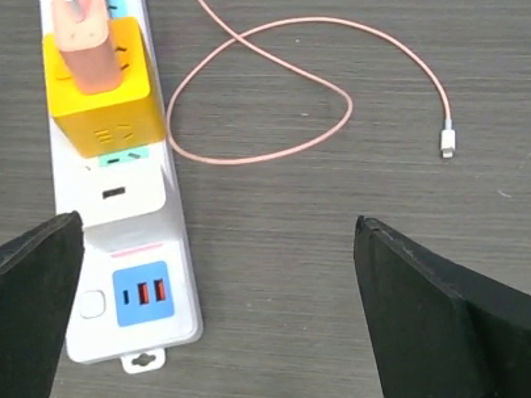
### is the long white socket strip on the gripper's right side
A) No
B) Yes
A

### What's the approach distance from the fingertips to the yellow block adapter at 118,120?
A) 7.7 centimeters
B) 4.4 centimeters
C) 13.5 centimeters
C

### What distance along the pointing axis separates the jaws from the long white socket strip?
A) 13.0 centimeters
B) 4.2 centimeters
C) 2.3 centimeters
D) 7.3 centimeters
D

### Can you see if the yellow block adapter at 118,120 is left of the fingertips?
A) Yes
B) No
A

